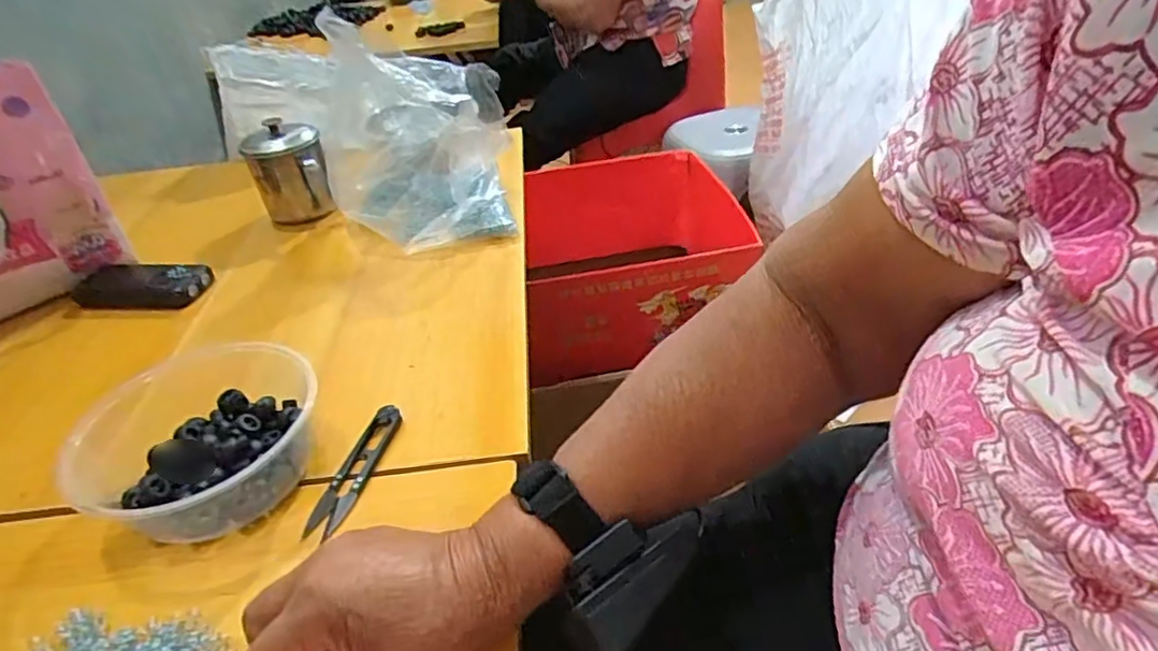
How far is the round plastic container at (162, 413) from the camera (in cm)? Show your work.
Opposite edges: (67, 503), (315, 371)
True span ≈ 17.7 cm
Span in pixels = √((315 - 67)² + (503 - 371)²) = 281 px
Focal length ≈ 660 px
Depth = focal length × true span / span in pixels = 660 × 17.7 / 281 = 41.6 cm
